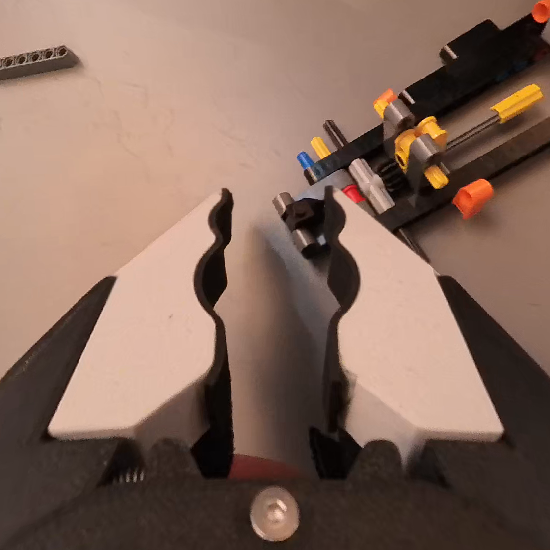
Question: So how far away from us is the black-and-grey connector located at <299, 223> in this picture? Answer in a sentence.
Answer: The black-and-grey connector located at <299, 223> sits about 15.1cm away.

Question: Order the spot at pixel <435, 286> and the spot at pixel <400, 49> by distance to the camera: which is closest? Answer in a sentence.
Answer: The nearer one is the spot at pixel <435, 286>.

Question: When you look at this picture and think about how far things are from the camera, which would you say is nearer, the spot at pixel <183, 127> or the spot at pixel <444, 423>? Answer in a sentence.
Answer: I'd say the spot at pixel <444, 423>.

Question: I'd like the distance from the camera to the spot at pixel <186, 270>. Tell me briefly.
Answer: Depth: 9.6cm.

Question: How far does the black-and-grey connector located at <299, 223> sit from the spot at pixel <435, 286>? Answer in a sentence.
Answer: That's roughly 7.0cm.

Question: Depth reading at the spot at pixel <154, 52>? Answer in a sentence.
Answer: Its depth is about 19.0cm.

